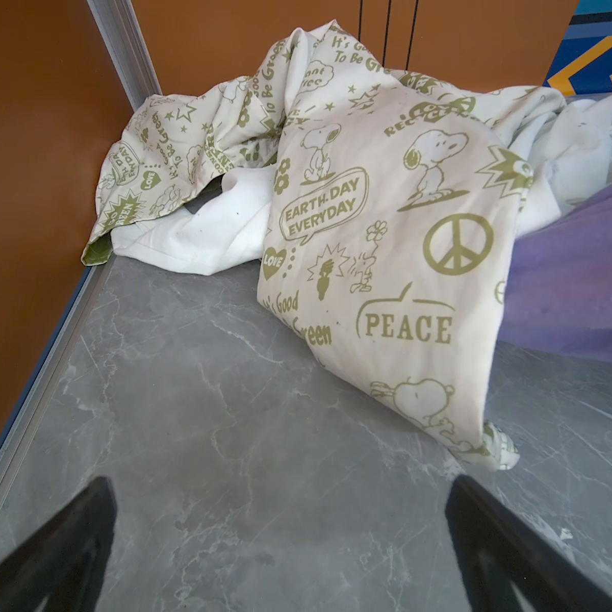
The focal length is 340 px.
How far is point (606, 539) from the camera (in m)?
0.212
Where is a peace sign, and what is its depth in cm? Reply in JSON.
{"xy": [447, 264], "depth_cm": 17.5}
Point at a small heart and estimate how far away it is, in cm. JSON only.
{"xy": [273, 258], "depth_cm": 28.0}
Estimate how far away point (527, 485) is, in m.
0.232
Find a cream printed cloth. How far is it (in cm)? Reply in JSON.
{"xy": [406, 187], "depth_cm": 21.2}
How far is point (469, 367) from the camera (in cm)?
15.9
